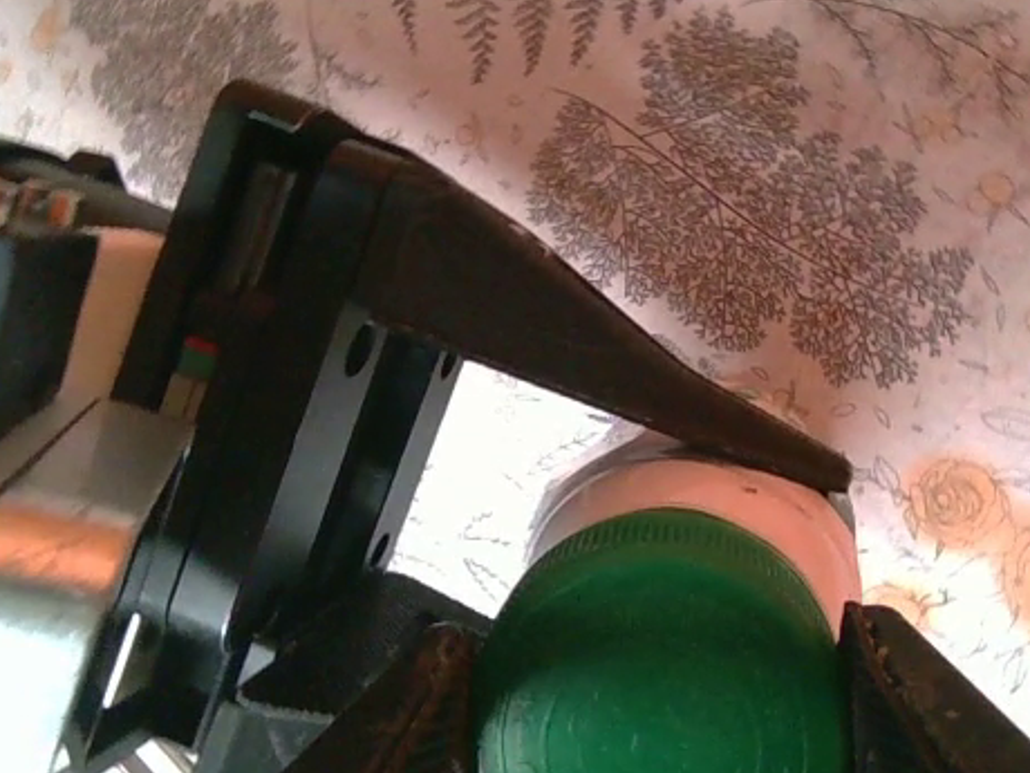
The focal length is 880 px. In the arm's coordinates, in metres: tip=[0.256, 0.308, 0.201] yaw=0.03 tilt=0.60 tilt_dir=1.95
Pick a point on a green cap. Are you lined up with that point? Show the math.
Green cap: at (668, 709)
Going straight down, the gripper lands at: (655, 661)
Gap right in the image ≈ 0.003 m
Gap up in the image ≈ -0.003 m
Image right, in the arm's axes = (cos(yaw), sin(yaw)) = (cos(0.03), sin(0.03)) = (1.000, 0.030)
Image up, in the arm's axes = (-sin(yaw), cos(yaw)) = (-0.030, 1.000)
Move = gap right × image right + gap up × image up = 0.003 × (1.000, 0.030) + (-0.003) × (-0.030, 1.000) = (0.003, -0.003) m
Goal = tip + move = (0.256, 0.308) + (0.003, -0.003) = (0.259, 0.305) m
Length of the move = √(0.003² + (-0.003)²) = 0.004 m
Lined up (within 0.02 m)? 0.004 < 0.02, so yes
